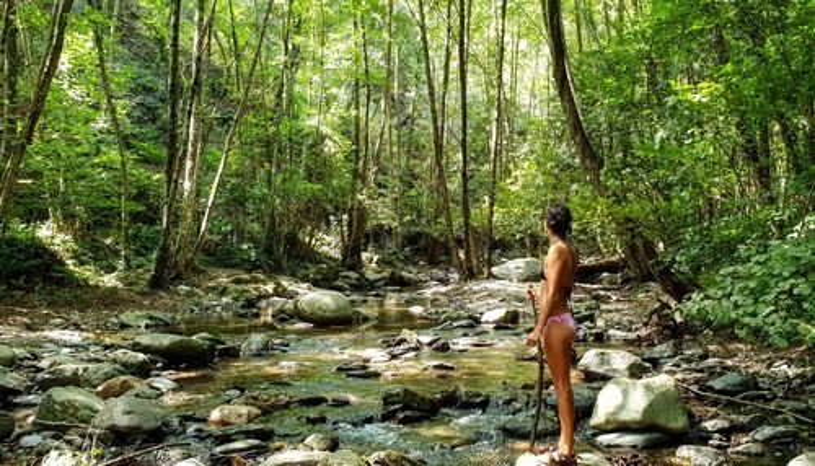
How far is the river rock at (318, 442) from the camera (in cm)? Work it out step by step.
Edge pixels: (303, 440), (339, 444)
Actual size ≈ 29.9 cm
Apparent size = sqrt((339 - 303)^2 + (444 - 440)^2) = 36 px
Focal length ≈ 640 px
Distance = focal length * actual size / apparent size = 640 * 29.9 / 36 = 531.6 cm
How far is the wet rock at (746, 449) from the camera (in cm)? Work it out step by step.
Edge pixels: (727, 448), (766, 448)
Actual size ≈ 29.8 cm
Apparent size = 766 - 727 = 39 px
Distance = focal length * actual size / apparent size = 640 * 29.8 / 39 = 489.0 cm
